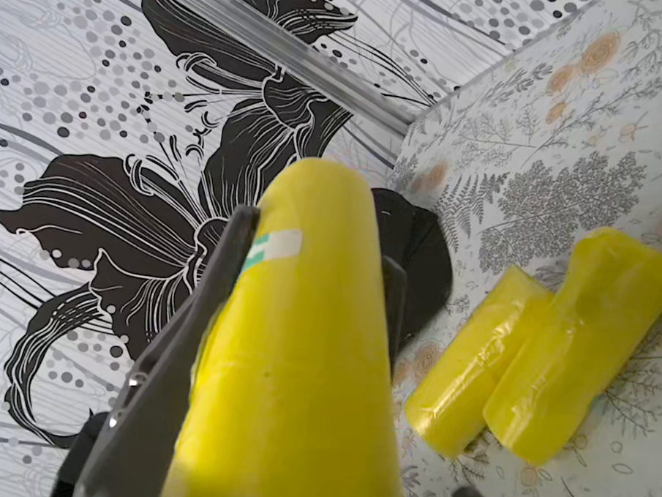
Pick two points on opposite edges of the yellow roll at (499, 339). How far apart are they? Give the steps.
Real span ≈ 13.4 cm
Opposite edges: (425, 440), (541, 285)
Span in the image = √((541 - 425)² + (440 - 285)²) = 194 px
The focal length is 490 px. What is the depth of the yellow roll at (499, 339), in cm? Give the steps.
Distance from the camera = focal length × real span / span in the image = 490 × 13.4 / 194 = 33.8 cm
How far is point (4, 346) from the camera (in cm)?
60.5
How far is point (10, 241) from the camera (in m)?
0.621
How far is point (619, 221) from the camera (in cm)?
34.3
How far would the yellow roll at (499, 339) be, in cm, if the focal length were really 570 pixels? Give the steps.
Distance from the camera = focal length × real span / span in the image = 570 × 13.4 / 194 = 39.4 cm
